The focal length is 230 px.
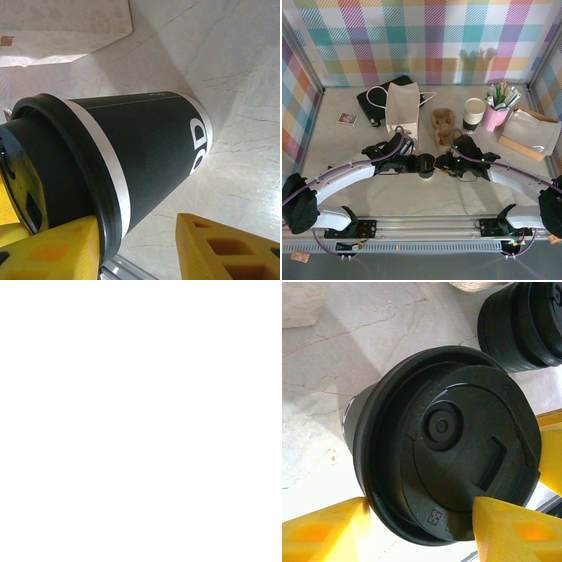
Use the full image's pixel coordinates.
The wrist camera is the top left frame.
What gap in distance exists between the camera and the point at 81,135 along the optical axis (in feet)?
0.28

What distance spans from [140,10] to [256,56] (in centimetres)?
9.6

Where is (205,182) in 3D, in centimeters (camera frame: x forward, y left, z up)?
(18.1, -5.2, -3.4)

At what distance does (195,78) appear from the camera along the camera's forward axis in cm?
16.2

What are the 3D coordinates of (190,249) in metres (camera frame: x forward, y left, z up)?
(0.074, -0.016, -0.035)

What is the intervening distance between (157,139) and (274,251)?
2.55 inches

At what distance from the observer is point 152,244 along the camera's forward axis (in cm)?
25.6

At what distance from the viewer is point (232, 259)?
0.06 m

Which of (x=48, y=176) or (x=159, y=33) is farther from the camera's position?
(x=159, y=33)

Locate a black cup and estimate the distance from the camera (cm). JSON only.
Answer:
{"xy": [143, 157], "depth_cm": 10.3}

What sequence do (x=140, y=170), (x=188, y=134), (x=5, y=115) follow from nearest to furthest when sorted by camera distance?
(x=140, y=170)
(x=188, y=134)
(x=5, y=115)

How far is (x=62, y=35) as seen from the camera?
0.516ft

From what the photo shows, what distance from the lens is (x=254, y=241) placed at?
6.9cm

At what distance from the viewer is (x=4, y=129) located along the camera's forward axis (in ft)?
0.30

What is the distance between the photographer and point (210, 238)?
72 millimetres

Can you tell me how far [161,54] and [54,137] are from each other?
0.12 meters

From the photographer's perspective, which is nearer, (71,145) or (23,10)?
(71,145)

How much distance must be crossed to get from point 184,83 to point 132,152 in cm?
9.2
